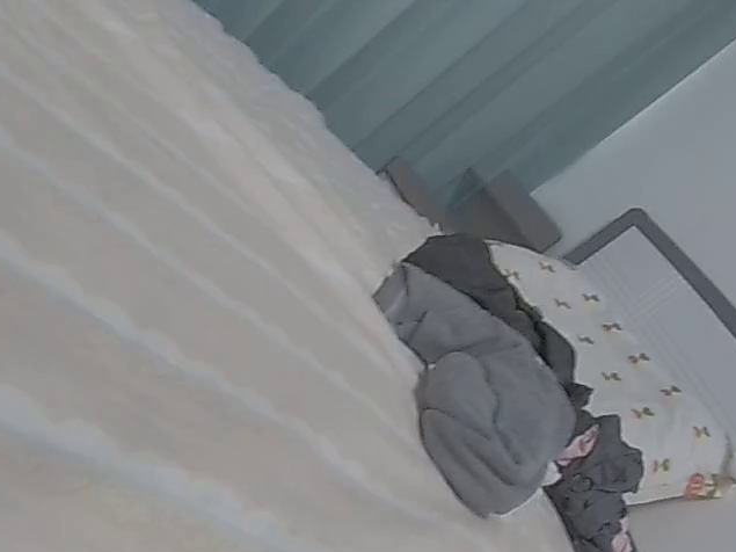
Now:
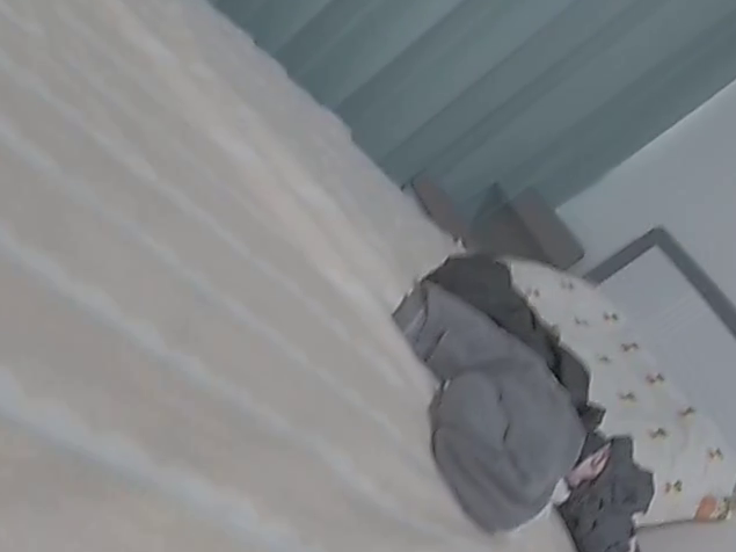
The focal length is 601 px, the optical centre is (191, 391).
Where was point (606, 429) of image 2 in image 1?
[593, 409]
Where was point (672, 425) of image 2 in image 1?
[658, 404]
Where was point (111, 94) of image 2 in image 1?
[72, 71]
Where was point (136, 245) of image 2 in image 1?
[99, 221]
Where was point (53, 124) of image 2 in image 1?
[9, 98]
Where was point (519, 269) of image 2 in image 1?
[499, 250]
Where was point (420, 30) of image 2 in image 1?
[390, 14]
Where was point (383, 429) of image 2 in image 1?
[368, 412]
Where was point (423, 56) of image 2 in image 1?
[394, 40]
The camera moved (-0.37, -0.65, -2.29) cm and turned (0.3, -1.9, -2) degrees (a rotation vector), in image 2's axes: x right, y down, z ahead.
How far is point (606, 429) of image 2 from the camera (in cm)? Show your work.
Match in image 1: (593, 409)
Lens distortion: too large to triangulate
Depth ≈ 89.5 cm
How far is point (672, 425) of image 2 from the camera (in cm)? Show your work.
Match in image 1: (658, 404)
Lens distortion: too large to triangulate
Depth ≈ 91.4 cm
